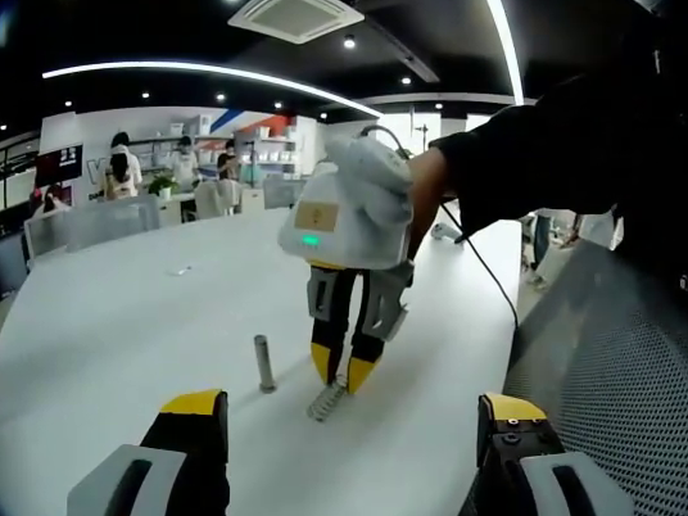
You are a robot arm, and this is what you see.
As for pixel [175, 217] and pixel [501, 324], the farther away is pixel [175, 217].
Between pixel [347, 241] and pixel [473, 444], the one closer to the camera is pixel [347, 241].
Checking pixel [342, 231] against pixel [186, 195], the farther from the camera turns out to be pixel [186, 195].
In this image, the depth of pixel [338, 93] is roughly 4.889 metres.
The distance from pixel [342, 231] to pixel [473, 444] is 0.197 metres.
